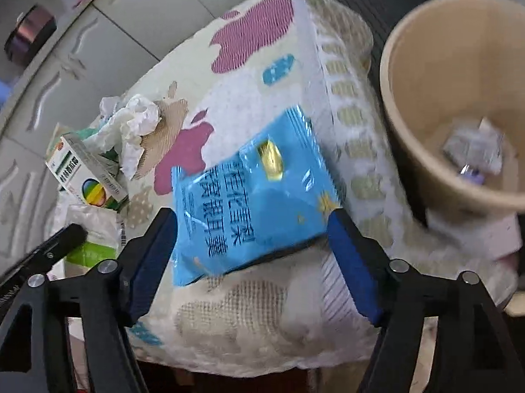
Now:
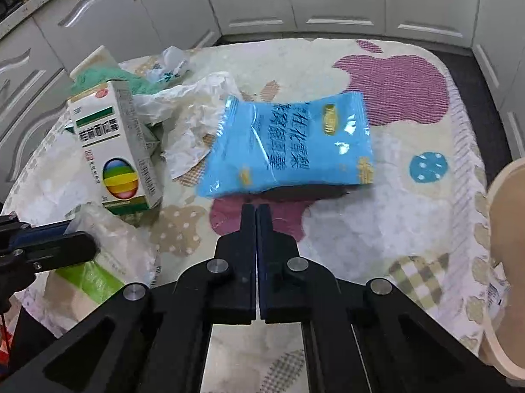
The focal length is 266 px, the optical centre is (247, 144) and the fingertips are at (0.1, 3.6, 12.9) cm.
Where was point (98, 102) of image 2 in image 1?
[61, 152]
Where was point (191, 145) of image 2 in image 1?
[131, 152]
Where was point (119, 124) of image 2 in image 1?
[78, 158]
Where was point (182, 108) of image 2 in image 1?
[119, 132]
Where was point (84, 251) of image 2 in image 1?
[77, 237]
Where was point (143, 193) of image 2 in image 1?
[110, 194]
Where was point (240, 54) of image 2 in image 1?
[152, 76]
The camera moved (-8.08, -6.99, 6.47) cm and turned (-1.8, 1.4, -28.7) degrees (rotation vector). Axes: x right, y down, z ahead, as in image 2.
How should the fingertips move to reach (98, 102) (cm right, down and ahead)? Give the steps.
Same point in image 1: (61, 152)
Lens distortion: too large to triangulate
Depth by eye: about 17.4 cm
Right of the camera: about -11.1 cm
Down from the camera: about -3.2 cm
Offset = (right, down, depth) - fingertips = (-11.1, -3.2, 17.4) - (0.1, 3.6, 12.9) = (-11.2, -6.8, 4.5) cm
Would the fingertips close on that exact spot? no
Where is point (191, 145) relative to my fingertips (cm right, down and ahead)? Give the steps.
Same point in image 1: (131, 152)
Lens distortion: too large to triangulate
Depth by eye: about 22.9 cm
Right of the camera: about -5.0 cm
Down from the camera: about 0.1 cm
Offset = (right, down, depth) - fingertips = (-5.0, 0.1, 22.9) - (0.1, 3.6, 12.9) = (-5.1, -3.5, 10.0) cm
Would the fingertips close on that exact spot? no
